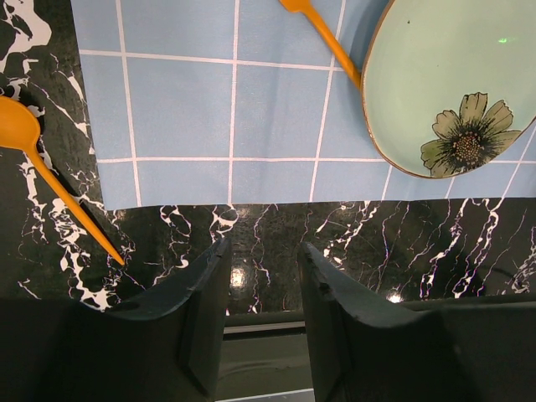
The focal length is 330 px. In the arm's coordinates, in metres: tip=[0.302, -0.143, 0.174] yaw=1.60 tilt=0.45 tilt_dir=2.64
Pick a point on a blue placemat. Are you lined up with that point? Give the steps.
Blue placemat: at (222, 102)
Where the gripper would land: (224, 142)
Offset right in the image: about 0.001 m
Offset up in the image: about 0.035 m
Image right, in the arm's axes = (cos(yaw), sin(yaw)) = (cos(1.60), sin(1.60)) = (-0.029, 1.000)
Image up, in the arm's axes = (-sin(yaw), cos(yaw)) = (-1.000, -0.029)
Move = offset right * image right + offset up * image up = 0.001 * (-0.029, 1.000) + 0.035 * (-1.000, -0.029) = (-0.035, 0.000) m
Goal = tip + move = (0.302, -0.143) + (-0.035, 0.000) = (0.267, -0.143) m
Length of the move = sqrt((-0.035)^2 + 0.000^2) = 0.035 m
Lined up (within 0.02 m)? 0.035 >= 0.02, so no
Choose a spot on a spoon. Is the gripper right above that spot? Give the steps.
Spoon: at (19, 125)
Where the gripper would land: (224, 142)
Offset right in the image: about -0.151 m
Offset up in the image: about 0.025 m
Image right, in the arm's axes = (cos(yaw), sin(yaw)) = (cos(1.60), sin(1.60)) = (-0.029, 1.000)
Image up, in the arm's axes = (-sin(yaw), cos(yaw)) = (-1.000, -0.029)
Move = offset right * image right + offset up * image up = -0.151 * (-0.029, 1.000) + 0.025 * (-1.000, -0.029) = (-0.021, -0.152) m
Goal = tip + move = (0.302, -0.143) + (-0.021, -0.152) = (0.281, -0.295) m
Length of the move = sqrt((-0.021)^2 + (-0.152)^2) = 0.153 m
Lined up (within 0.02 m)? 0.153 >= 0.02, so no
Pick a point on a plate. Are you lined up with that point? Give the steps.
Plate: at (449, 92)
Where the gripper would land: (224, 142)
Offset right in the image: about 0.210 m
Offset up in the image: about 0.040 m
Image right, in the arm's axes = (cos(yaw), sin(yaw)) = (cos(1.60), sin(1.60)) = (-0.029, 1.000)
Image up, in the arm's axes = (-sin(yaw), cos(yaw)) = (-1.000, -0.029)
Move = offset right * image right + offset up * image up = 0.210 * (-0.029, 1.000) + 0.040 * (-1.000, -0.029) = (-0.046, 0.209) m
Goal = tip + move = (0.302, -0.143) + (-0.046, 0.209) = (0.256, 0.066) m
Length of the move = sqrt((-0.046)^2 + 0.209^2) = 0.214 m
Lined up (within 0.02 m)? 0.214 >= 0.02, so no
